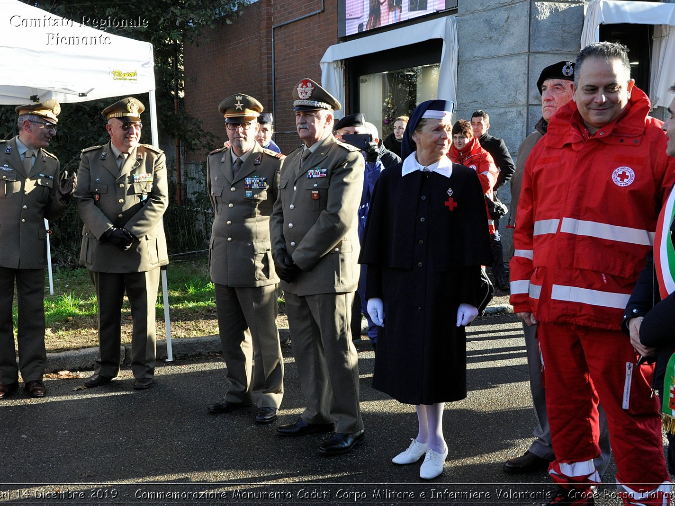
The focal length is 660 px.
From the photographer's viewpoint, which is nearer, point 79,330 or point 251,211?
point 251,211

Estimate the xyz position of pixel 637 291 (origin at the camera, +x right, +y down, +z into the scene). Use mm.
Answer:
(1196, 155, 2636)

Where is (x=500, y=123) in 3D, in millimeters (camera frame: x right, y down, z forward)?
(2234, -1773, 9040)

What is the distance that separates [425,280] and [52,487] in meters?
2.35

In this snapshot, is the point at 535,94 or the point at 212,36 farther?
the point at 212,36

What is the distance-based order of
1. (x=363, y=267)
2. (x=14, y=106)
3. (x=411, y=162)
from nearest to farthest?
(x=411, y=162) → (x=363, y=267) → (x=14, y=106)

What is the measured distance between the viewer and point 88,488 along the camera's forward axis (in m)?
3.60

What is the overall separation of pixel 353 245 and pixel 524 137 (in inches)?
207

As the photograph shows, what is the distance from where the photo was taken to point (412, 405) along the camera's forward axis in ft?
16.0

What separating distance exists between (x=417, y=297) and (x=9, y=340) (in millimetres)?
3524

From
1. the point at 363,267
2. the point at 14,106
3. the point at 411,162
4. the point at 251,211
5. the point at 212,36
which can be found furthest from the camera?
the point at 212,36

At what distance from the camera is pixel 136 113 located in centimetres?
552

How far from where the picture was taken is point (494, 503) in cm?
339

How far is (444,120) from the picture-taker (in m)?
3.54

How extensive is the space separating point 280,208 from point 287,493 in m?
1.85

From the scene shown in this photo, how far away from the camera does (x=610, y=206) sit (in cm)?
285

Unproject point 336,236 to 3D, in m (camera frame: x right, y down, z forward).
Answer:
(-0.01, -0.10, 4.09)

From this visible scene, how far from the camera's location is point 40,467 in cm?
386

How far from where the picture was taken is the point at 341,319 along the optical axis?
415cm

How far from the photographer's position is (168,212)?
40.6 ft

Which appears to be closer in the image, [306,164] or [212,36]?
[306,164]

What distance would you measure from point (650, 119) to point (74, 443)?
12.5ft

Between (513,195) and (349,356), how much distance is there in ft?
4.91
